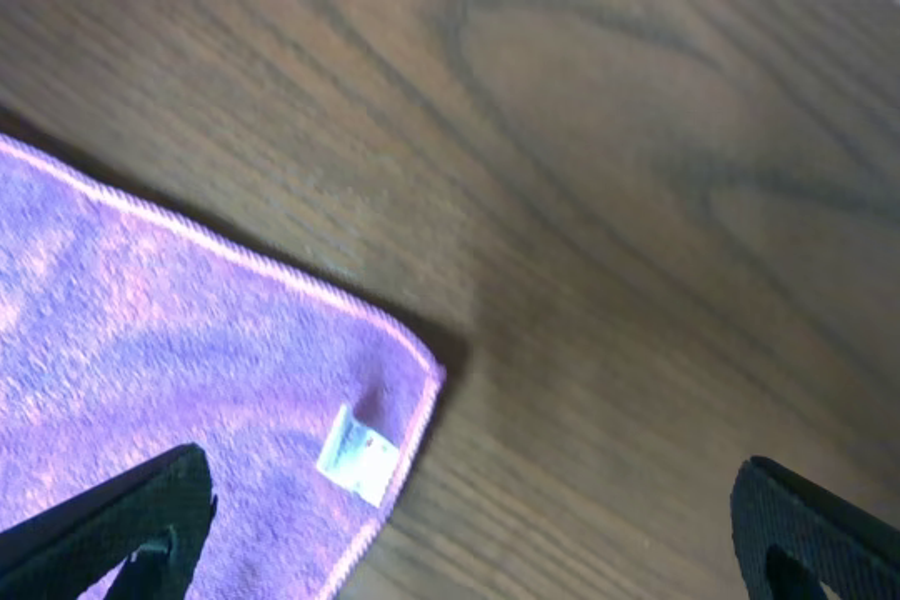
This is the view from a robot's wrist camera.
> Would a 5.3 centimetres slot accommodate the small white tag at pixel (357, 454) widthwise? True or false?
True.
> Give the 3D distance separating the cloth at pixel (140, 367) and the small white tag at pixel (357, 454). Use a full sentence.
A straight line from the cloth at pixel (140, 367) to the small white tag at pixel (357, 454) would be 7.8 centimetres long.
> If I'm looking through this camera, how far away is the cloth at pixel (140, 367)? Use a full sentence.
Along the camera's viewing axis, the cloth at pixel (140, 367) is 18.0 centimetres out.
